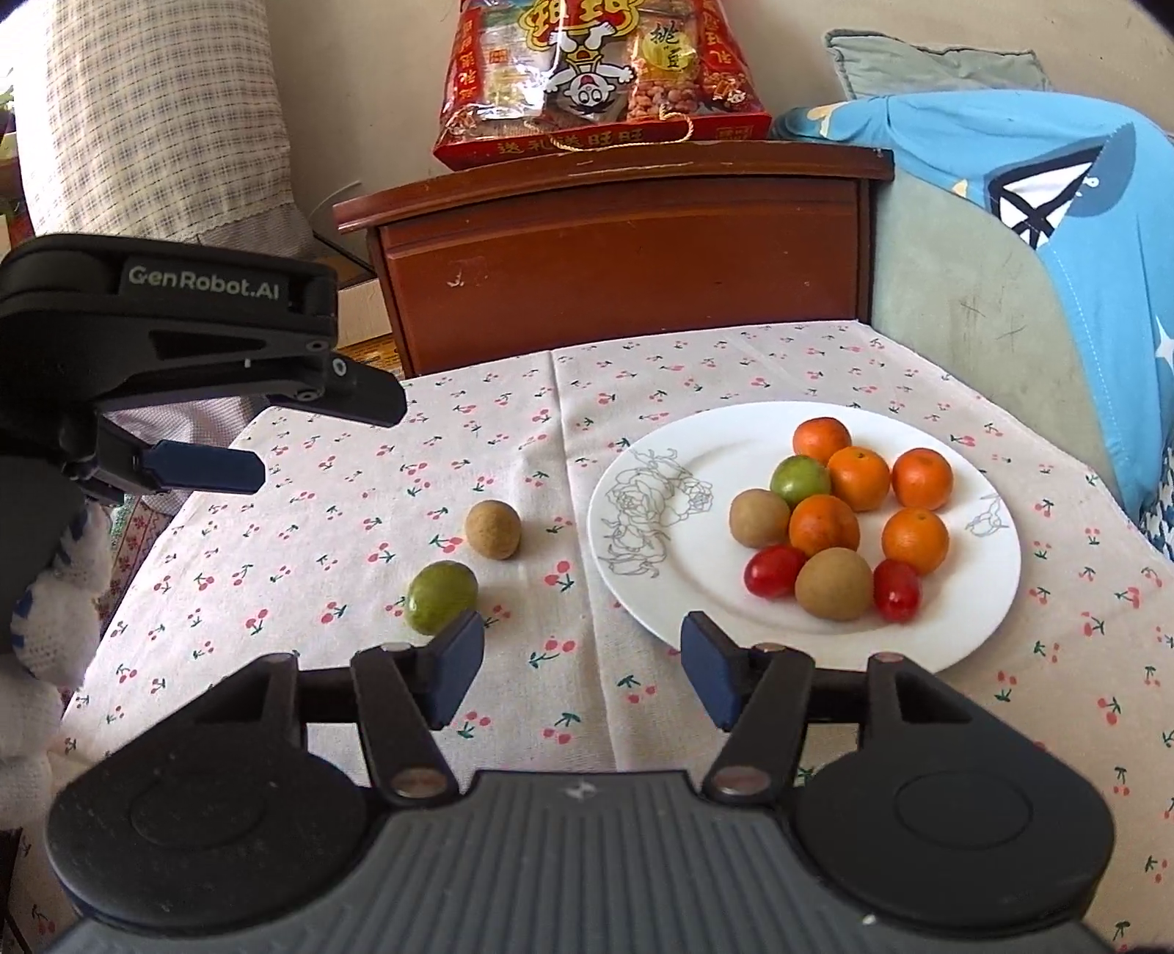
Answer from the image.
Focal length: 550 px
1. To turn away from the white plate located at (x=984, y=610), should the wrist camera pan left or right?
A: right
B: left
B
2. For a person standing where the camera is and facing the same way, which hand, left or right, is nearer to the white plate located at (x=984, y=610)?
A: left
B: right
B
